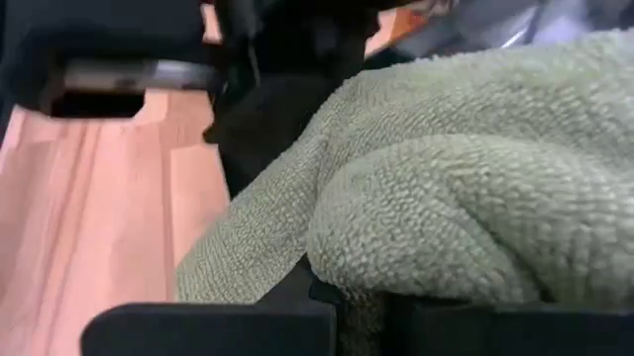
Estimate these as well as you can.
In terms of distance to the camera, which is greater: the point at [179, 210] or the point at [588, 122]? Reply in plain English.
I'd go with the point at [179, 210].
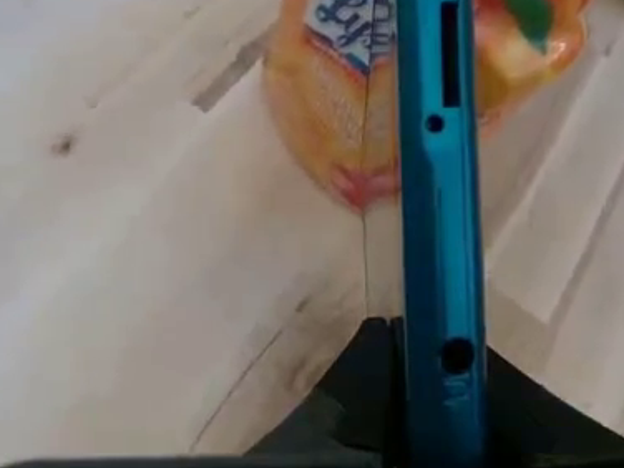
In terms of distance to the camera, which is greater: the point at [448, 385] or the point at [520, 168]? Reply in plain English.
I'd go with the point at [520, 168].
